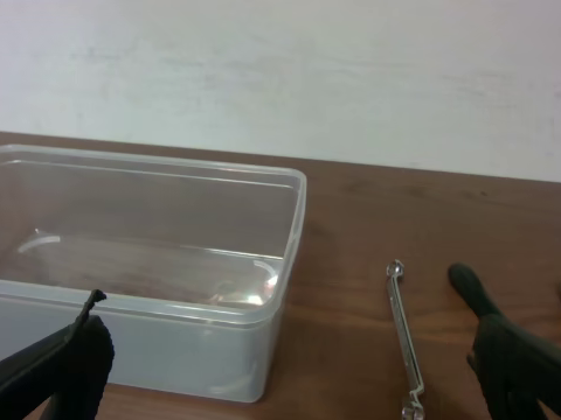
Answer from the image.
lateral correction for the box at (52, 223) = left
range to the box (millimeters) = 401
